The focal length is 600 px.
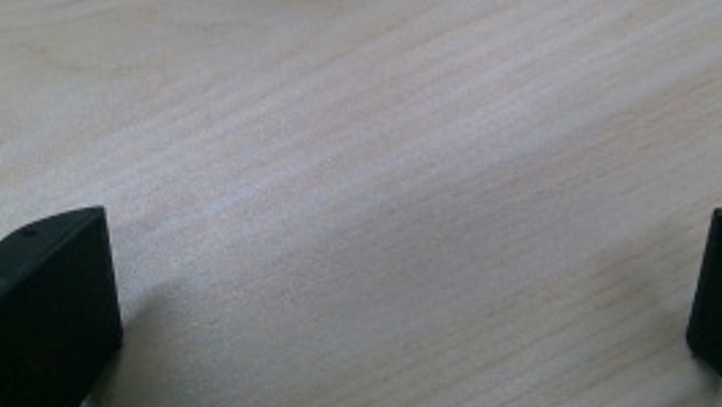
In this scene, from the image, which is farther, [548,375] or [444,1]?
[444,1]

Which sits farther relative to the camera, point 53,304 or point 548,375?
point 548,375

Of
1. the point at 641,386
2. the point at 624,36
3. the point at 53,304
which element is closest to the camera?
the point at 53,304

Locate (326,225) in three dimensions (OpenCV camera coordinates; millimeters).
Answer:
(-9, 5, 146)

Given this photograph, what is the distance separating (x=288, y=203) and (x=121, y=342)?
5.0 cm

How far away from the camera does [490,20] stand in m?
0.17

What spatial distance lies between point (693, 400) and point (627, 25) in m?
0.10

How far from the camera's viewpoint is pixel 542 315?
0.14 meters

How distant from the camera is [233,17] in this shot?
171 millimetres

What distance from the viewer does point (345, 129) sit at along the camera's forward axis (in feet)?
0.52

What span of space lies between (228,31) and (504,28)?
80mm

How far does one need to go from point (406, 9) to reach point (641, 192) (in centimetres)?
8.3

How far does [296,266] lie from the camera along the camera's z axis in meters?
0.14

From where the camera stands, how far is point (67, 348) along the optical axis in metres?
0.08

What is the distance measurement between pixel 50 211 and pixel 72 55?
48 millimetres

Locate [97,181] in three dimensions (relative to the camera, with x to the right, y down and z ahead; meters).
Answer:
(-0.067, -0.006, 0.149)

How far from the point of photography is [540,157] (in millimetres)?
157

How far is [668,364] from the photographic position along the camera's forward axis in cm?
13.5

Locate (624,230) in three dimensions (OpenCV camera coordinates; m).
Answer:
(0.066, 0.007, 0.150)

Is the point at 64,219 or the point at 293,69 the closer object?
the point at 64,219

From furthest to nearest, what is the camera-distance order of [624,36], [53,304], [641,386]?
[624,36] > [641,386] > [53,304]

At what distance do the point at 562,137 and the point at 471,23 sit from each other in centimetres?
4.3

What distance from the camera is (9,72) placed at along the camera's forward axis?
0.531ft
